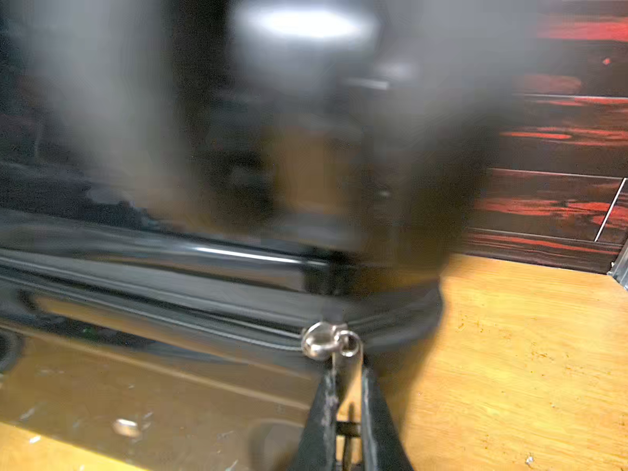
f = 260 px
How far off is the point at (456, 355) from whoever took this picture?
11.6 inches

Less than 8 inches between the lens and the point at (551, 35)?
no

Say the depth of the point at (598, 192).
15.8 inches

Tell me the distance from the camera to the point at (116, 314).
4.6 inches

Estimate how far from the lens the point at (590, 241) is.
17.1 inches

